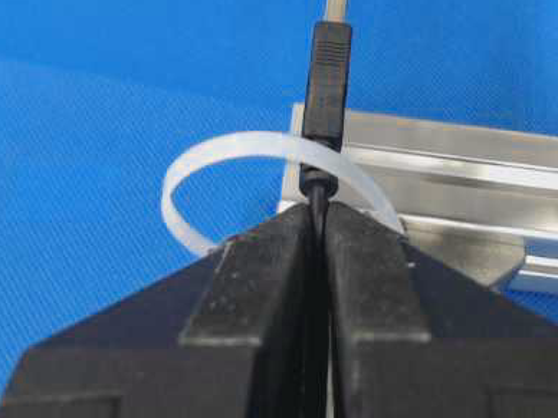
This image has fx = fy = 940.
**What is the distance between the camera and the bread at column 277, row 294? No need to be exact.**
I don't see any bread in this image.

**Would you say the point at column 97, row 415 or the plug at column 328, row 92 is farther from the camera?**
the plug at column 328, row 92

